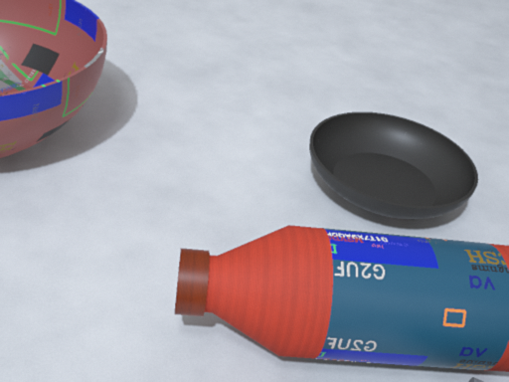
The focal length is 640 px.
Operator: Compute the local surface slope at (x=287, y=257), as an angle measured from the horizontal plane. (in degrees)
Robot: 32°
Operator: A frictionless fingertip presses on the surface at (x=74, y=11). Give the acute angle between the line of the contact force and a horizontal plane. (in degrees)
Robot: 5°
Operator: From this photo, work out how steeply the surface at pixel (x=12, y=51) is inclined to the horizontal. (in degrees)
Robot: 49°
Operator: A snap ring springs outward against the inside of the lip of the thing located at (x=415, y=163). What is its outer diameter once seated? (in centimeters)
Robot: 10.5 cm
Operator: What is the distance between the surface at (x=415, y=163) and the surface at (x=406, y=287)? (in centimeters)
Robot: 18.7 cm
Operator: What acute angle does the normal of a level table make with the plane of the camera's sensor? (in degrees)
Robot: 36°
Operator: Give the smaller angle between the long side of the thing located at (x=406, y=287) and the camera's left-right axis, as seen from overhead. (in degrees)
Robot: 2°
